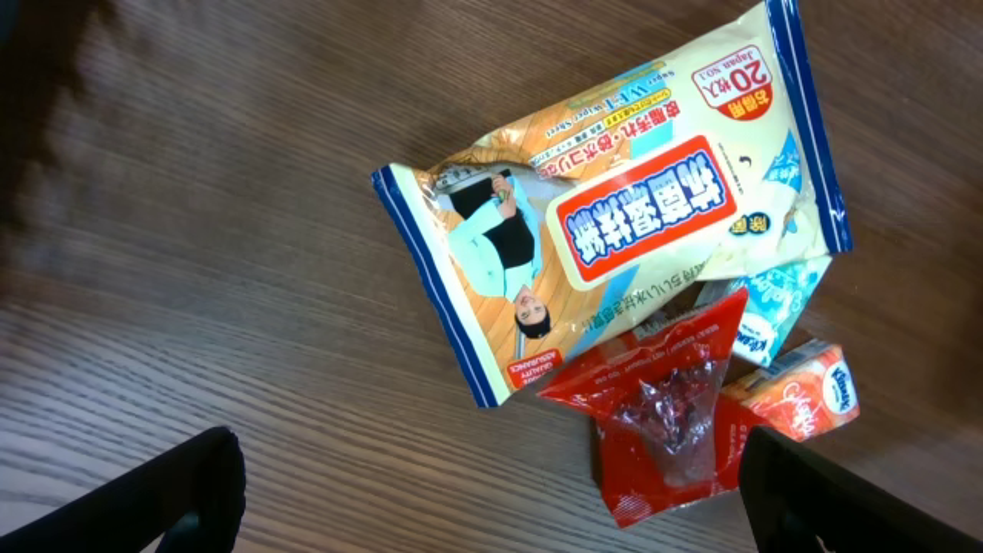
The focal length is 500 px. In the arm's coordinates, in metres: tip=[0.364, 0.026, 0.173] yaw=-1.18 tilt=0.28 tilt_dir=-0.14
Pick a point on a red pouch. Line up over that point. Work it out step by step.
Red pouch: at (642, 383)
Spot straight below the gripper: (444, 283)
Offset right in the image: about 0.094 m
Offset up in the image: about -0.045 m
Image right, in the arm's axes = (cos(yaw), sin(yaw)) = (cos(-1.18), sin(-1.18)) = (0.381, -0.925)
Image up, in the arm's axes = (-sin(yaw), cos(yaw)) = (0.925, 0.381)
Move = offset right * image right + offset up * image up = 0.094 * (0.381, -0.925) + (-0.045) * (0.925, 0.381) = (-0.006, -0.104) m
Target = tip + move = (0.364, 0.026) + (-0.006, -0.104) = (0.358, -0.078) m
Length of the move = sqrt((-0.006)^2 + (-0.104)^2) = 0.104 m
Lined up before the move (within 0.02 m)? 0.104 >= 0.02, so no
